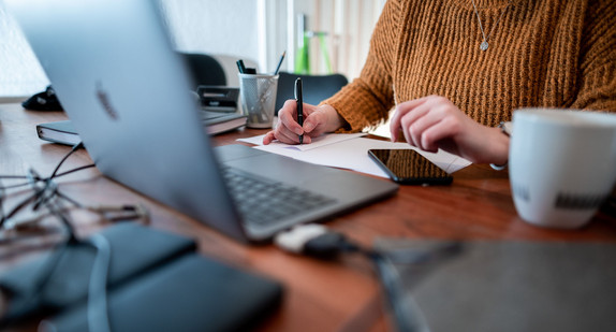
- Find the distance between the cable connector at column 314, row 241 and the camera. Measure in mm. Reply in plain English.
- Its depth is about 422 mm.
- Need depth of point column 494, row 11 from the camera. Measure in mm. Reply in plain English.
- Looks like 982 mm.
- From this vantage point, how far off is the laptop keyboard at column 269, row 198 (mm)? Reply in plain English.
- It's roughly 511 mm from the lens.
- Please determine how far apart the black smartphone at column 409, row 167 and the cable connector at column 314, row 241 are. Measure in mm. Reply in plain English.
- 302 mm or so.
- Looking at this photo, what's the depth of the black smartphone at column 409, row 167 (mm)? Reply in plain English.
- About 676 mm from the camera.
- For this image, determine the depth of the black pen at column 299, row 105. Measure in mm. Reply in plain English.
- Maybe 891 mm.
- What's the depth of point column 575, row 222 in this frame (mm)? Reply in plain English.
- 485 mm or so.
